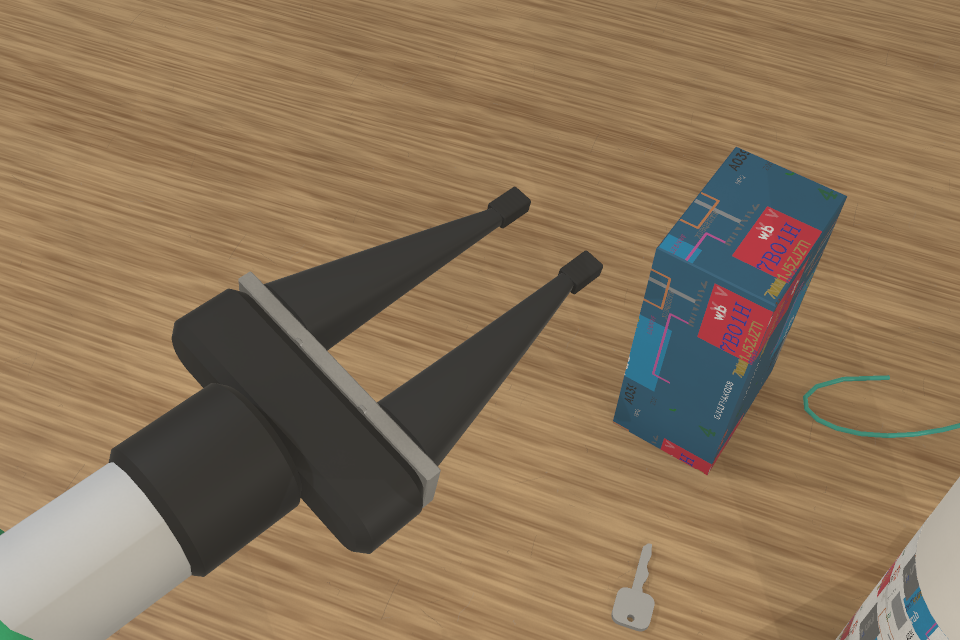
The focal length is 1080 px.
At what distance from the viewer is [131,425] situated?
0.63 m

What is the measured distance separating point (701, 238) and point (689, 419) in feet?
0.39

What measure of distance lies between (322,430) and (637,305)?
383 mm

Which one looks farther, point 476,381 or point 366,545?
point 476,381

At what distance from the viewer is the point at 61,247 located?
712mm

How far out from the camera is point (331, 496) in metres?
0.34

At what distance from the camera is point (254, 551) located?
582mm

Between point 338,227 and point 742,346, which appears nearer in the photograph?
point 742,346

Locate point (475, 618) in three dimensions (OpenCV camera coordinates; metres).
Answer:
(-0.002, 0.156, 0.563)

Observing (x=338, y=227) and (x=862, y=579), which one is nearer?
(x=862, y=579)

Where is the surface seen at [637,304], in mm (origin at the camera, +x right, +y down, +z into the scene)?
(103, -10, 702)

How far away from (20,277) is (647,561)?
0.43m

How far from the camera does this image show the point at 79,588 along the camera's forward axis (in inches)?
12.24

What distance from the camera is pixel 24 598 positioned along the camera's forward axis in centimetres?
30.4

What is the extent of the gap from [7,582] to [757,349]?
356mm

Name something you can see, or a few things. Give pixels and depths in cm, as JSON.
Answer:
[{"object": "key", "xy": [635, 598], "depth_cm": 57.0}]

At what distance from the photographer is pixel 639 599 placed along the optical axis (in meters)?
0.57

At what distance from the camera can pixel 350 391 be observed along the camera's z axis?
36.5 cm
